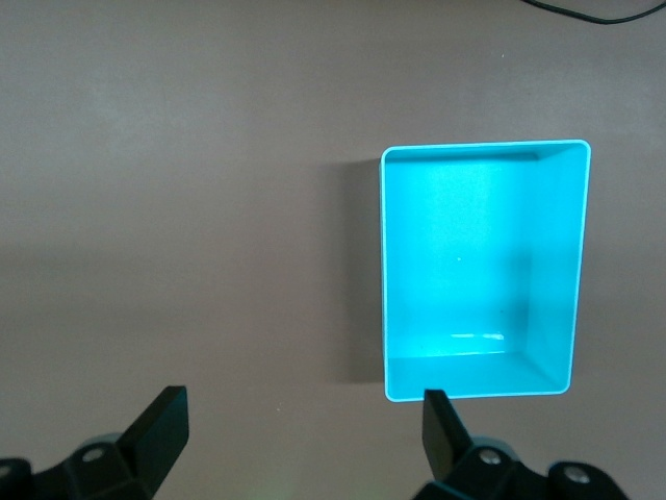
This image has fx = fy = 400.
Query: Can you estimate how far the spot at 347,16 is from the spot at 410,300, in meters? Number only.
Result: 0.40
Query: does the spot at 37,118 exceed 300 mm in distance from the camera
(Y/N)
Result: Y.
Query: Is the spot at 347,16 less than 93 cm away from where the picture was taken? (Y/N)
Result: Y.
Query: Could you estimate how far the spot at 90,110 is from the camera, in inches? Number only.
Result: 21
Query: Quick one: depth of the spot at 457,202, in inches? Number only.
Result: 23
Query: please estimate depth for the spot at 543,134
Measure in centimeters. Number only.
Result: 55
